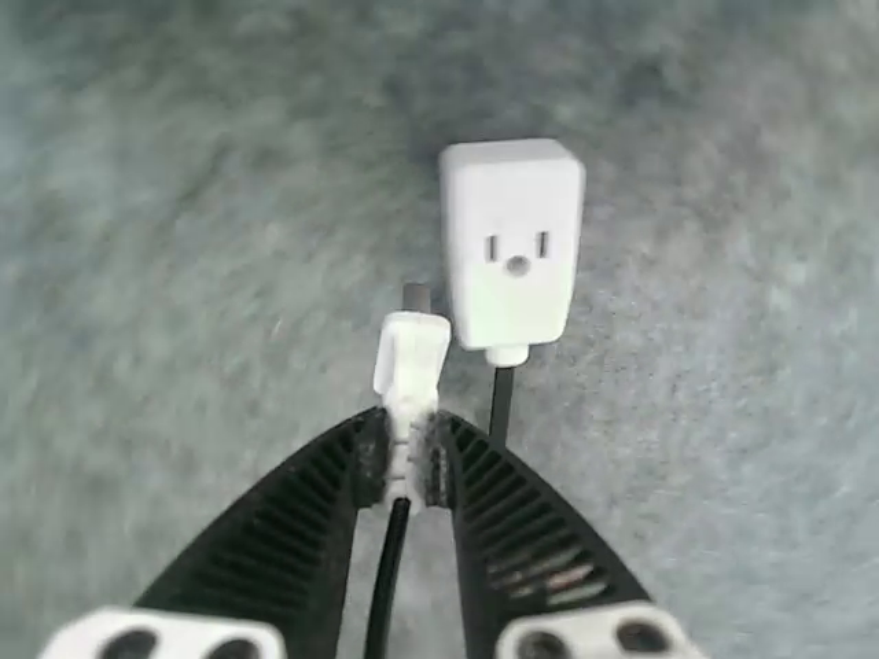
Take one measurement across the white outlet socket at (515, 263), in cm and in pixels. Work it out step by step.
Real size ≈ 5.2 cm
Endpoints: (511, 141), (518, 348)
Size in the image = √((518 − 511)² + (348 − 141)²) = 207 px
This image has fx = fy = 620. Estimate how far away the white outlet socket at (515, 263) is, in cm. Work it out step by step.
Distance = focal length × real size ÷ size in the image = 620 × 5.2 ÷ 207 = 15.6 cm
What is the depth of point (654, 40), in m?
0.16
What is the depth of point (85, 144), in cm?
14.0
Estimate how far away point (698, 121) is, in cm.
17.0
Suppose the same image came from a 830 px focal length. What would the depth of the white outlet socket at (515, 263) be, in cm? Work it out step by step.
Distance = focal length × real size ÷ size in the image = 830 × 5.2 ÷ 207 = 20.9 cm
